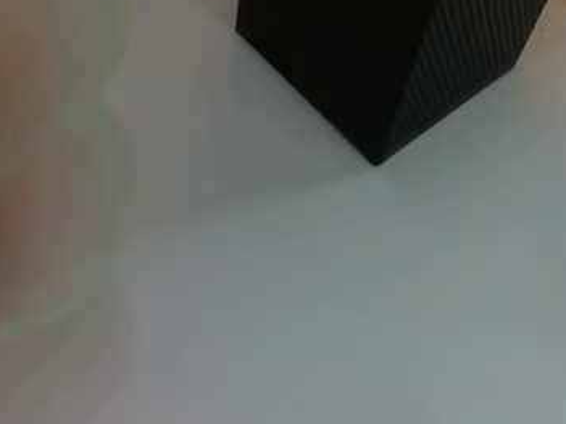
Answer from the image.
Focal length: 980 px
Operator: I'd like to know the distance between point 150,263 and point 292,216. (in cm)
Robot: 4.5
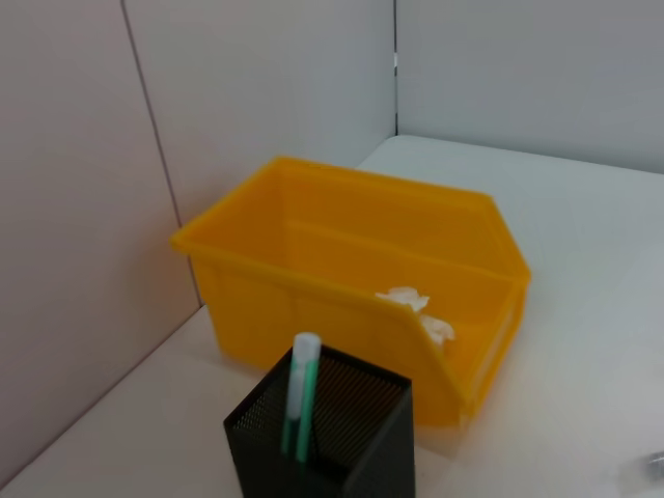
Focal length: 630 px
Operator: I'd like to know the distance between point 265,232 and point 269,132. (in cm)
Robot: 11.5
